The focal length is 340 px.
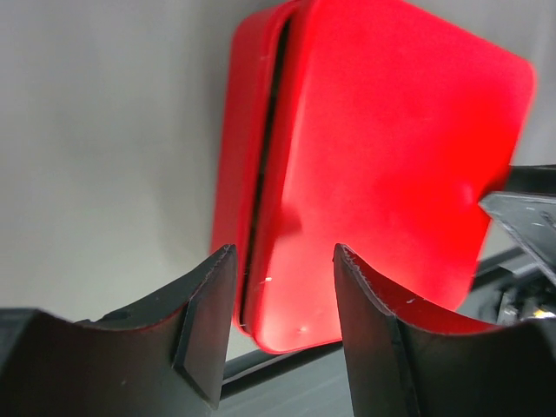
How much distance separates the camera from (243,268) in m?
0.165

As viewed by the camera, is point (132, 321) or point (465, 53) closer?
point (132, 321)

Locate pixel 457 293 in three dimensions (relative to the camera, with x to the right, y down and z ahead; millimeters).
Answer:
(126, 60, 242)

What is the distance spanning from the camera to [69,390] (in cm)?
4.2

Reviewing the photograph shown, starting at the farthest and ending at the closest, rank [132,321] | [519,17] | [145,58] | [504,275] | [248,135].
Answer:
[504,275] > [519,17] > [145,58] > [248,135] > [132,321]

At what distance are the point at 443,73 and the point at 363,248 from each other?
0.101 m

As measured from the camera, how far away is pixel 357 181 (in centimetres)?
16.9

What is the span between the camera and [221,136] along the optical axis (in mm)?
207

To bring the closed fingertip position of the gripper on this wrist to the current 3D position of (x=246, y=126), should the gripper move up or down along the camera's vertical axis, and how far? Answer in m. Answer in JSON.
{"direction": "up", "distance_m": 0.057}

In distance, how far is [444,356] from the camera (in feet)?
0.156

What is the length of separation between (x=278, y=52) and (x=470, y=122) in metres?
0.125

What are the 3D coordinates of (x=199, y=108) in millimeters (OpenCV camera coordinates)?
(-48, -58, 196)

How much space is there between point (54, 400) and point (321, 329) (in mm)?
164

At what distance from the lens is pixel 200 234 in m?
0.226

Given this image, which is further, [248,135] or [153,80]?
[153,80]

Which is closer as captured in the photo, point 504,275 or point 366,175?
point 366,175

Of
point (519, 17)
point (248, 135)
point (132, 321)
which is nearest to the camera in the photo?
point (132, 321)

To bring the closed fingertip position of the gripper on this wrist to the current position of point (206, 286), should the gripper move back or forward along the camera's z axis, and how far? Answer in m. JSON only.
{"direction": "back", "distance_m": 0.053}

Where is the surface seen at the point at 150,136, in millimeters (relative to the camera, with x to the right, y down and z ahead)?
(-74, -41, 191)

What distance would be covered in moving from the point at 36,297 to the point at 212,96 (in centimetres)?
15.7

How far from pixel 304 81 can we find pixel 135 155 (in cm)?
10.8

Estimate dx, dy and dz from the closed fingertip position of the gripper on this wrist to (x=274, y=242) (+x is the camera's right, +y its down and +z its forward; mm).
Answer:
(-5, -4, 8)

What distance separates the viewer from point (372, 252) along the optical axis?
190 millimetres

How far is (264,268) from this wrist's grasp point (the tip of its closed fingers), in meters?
0.017

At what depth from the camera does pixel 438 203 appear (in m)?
0.204

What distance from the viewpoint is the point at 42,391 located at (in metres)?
0.038

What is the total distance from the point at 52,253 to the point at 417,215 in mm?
212
